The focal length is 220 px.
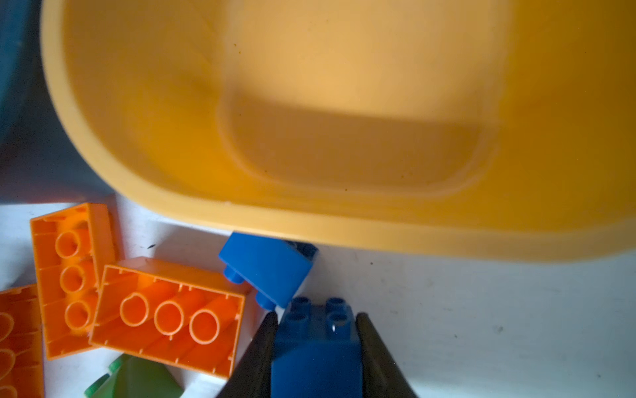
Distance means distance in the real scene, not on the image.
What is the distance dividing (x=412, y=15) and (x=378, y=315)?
140 millimetres

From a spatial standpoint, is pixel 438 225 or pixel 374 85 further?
pixel 374 85

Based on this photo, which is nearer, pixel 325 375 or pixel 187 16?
pixel 325 375

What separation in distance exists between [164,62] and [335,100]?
7.2 centimetres

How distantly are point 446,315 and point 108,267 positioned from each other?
155mm

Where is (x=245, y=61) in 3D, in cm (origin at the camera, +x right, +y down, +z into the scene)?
(-3.7, -6.5, 11.5)

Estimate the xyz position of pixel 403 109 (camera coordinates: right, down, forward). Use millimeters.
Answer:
(42, -39, 109)

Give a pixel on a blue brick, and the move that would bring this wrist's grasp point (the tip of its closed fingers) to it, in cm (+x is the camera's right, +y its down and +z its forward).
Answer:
[316,362], offset (0.1, 0.1, -2.1)

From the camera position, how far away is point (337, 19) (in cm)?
11.4

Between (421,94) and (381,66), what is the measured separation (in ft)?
0.078

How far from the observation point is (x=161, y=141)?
0.232 ft

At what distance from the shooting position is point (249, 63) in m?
0.115

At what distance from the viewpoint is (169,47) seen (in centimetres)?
8.5

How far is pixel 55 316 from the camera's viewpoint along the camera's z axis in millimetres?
111

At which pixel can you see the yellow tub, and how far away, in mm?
[310, 227], 46 mm

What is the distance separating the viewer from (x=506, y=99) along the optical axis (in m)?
0.102

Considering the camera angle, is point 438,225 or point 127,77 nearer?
point 438,225

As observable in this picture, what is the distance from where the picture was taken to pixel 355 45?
0.370ft

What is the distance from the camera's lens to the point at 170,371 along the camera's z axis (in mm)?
116
